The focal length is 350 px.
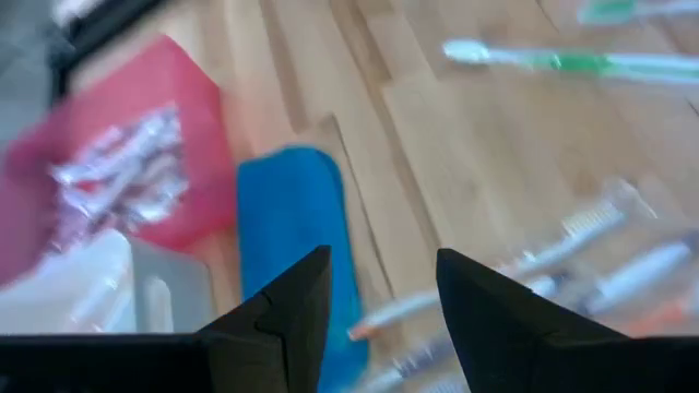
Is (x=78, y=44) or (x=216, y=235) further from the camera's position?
(x=78, y=44)

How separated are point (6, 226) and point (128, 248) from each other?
232 mm

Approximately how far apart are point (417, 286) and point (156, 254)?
194mm

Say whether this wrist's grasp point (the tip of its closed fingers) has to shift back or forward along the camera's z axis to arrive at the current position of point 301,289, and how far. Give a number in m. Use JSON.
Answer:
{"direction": "back", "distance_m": 0.033}

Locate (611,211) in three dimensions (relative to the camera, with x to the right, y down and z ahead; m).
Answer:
(0.153, 0.007, 0.207)

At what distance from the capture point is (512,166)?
9.36 inches

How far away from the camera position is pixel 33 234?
378mm

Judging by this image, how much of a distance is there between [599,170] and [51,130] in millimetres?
517

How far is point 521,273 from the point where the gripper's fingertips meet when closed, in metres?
0.142

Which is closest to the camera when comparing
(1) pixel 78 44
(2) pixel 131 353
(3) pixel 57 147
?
(2) pixel 131 353

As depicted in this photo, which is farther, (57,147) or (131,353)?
(57,147)

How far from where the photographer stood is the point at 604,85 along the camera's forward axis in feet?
0.749

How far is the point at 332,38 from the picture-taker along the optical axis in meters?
0.331

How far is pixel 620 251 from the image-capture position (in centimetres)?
20.0

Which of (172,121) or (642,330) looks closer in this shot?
(642,330)

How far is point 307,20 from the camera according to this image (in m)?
0.350

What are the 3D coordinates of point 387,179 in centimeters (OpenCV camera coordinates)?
(2.6, -1.5, 27.1)

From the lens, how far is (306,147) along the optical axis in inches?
12.00

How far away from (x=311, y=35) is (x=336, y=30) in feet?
0.089

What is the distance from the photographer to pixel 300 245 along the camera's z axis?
282 mm

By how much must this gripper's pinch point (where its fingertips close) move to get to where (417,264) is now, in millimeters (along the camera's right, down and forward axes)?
(35, 26, 135)

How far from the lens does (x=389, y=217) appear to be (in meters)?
0.262

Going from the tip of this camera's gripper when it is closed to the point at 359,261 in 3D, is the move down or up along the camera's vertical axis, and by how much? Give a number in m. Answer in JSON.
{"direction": "down", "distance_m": 0.027}

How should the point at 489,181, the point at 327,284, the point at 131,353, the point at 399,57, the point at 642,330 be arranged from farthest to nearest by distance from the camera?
the point at 399,57
the point at 489,181
the point at 642,330
the point at 327,284
the point at 131,353

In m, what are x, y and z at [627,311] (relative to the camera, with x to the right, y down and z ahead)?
(0.150, 0.061, 0.191)

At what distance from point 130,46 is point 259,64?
0.232 metres

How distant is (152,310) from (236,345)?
0.825ft
